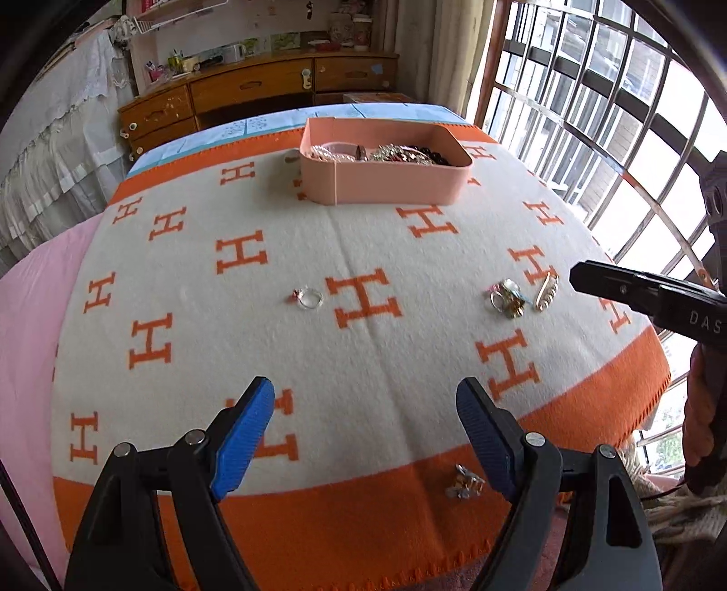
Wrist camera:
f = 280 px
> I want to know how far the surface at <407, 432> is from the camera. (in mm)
153 mm
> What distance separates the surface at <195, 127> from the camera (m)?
0.815 m
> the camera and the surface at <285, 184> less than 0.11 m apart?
no
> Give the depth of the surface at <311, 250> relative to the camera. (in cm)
22.5 cm
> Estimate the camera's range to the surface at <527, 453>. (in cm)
6.5 cm
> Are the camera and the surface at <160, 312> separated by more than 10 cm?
yes
